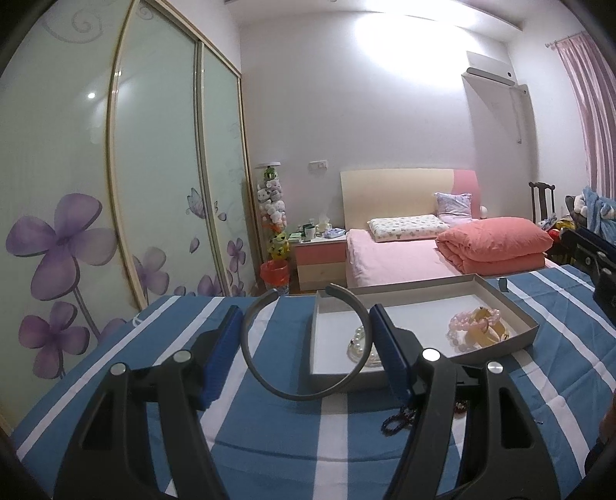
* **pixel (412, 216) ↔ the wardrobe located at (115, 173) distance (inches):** 88.8
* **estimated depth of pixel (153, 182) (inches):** 36.6
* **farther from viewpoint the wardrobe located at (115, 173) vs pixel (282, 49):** pixel (282, 49)
